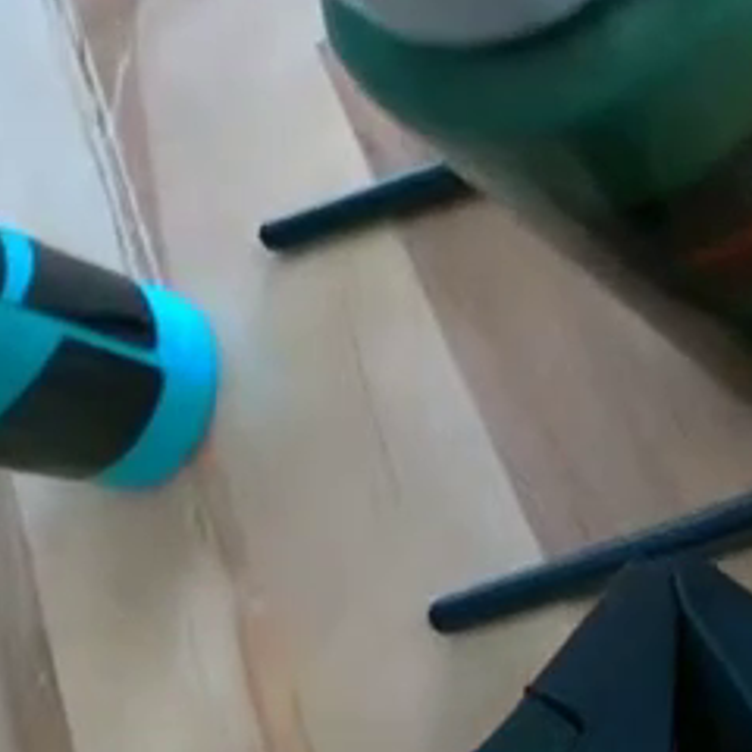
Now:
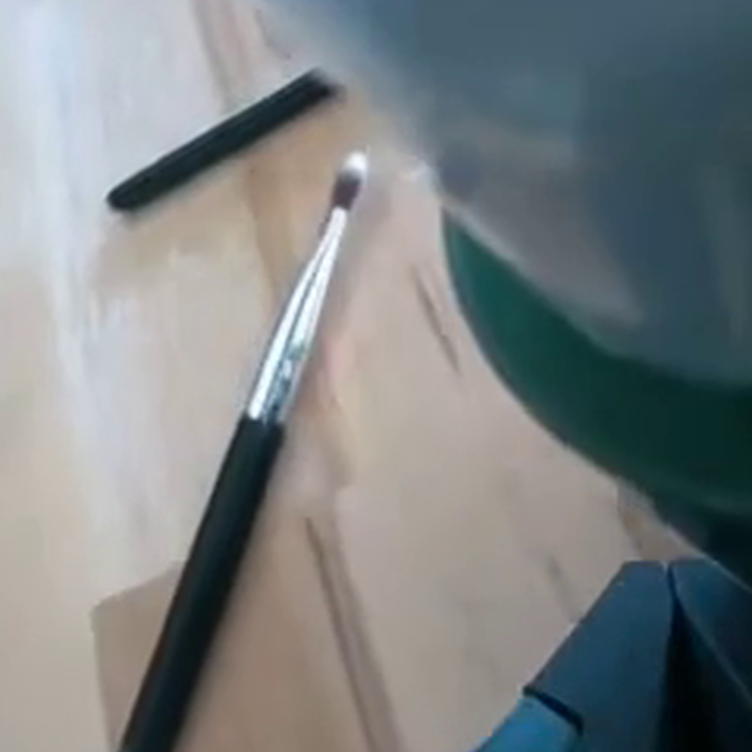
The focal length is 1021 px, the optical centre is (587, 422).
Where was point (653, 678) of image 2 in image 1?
on the gripper
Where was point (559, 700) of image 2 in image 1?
on the gripper
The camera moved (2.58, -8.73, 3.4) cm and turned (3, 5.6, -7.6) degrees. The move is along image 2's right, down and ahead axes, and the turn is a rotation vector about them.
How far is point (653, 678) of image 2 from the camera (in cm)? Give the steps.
In image 1: it moves with the camera, so can't triangulate
Estimated depth ≈ 7.7 cm
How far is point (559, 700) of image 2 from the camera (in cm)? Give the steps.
In image 1: it moves with the camera, so can't triangulate
Estimated depth ≈ 7.2 cm
